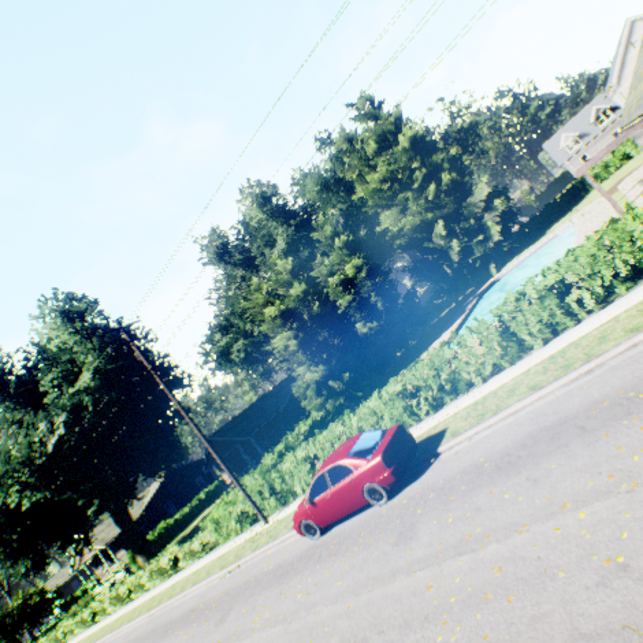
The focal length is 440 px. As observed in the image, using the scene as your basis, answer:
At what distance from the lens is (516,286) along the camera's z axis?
39.4 metres

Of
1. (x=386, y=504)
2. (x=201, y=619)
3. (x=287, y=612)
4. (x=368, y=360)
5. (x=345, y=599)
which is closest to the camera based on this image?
(x=345, y=599)

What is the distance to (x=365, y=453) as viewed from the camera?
1245 cm

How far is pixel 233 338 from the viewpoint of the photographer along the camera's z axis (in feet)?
179

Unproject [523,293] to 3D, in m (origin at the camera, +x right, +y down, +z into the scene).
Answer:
(6.32, -0.92, 13.20)

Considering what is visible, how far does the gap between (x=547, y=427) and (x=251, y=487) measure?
16.6 meters

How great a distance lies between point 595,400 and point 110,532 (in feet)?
190

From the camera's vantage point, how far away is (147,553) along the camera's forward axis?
41.2 metres

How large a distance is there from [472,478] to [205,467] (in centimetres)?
4037

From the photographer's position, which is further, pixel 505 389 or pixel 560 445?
pixel 505 389

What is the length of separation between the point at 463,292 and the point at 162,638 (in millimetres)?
46584

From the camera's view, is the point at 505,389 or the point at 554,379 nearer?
the point at 554,379

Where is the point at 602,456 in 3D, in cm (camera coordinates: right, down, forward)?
(440, 207, 675)

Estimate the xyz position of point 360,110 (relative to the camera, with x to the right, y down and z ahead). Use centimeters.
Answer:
(455, -2417, 4753)

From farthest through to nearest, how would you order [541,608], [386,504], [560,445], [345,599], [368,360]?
[368,360]
[386,504]
[345,599]
[560,445]
[541,608]

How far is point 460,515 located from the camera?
8611mm

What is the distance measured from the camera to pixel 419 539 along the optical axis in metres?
9.05

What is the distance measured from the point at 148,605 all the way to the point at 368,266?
30704 millimetres

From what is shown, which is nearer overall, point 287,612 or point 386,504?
point 287,612

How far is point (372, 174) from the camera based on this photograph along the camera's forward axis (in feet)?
147

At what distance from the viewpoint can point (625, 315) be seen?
10225mm

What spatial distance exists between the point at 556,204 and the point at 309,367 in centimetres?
3503

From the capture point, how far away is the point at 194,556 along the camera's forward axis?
27367 mm
